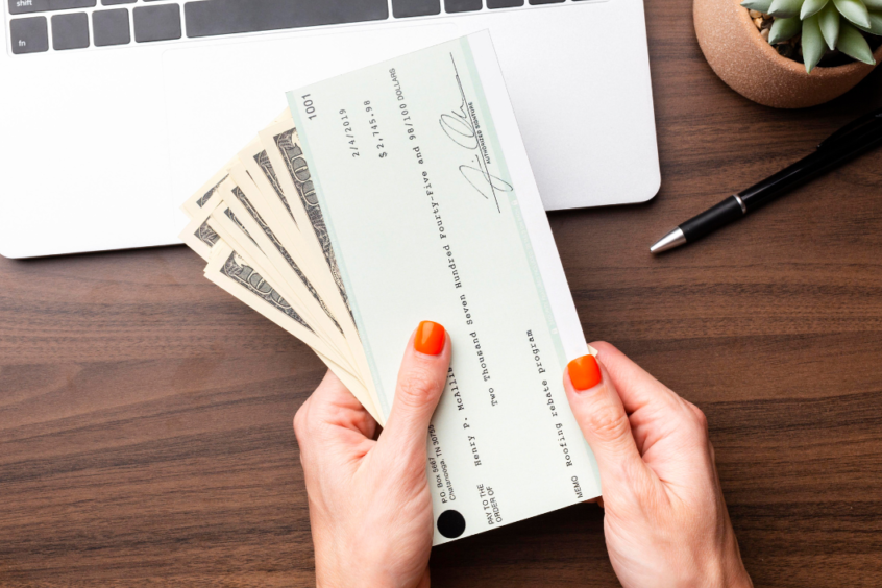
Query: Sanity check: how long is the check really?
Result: 17.9 cm.
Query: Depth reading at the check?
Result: Its depth is about 28.5 cm.
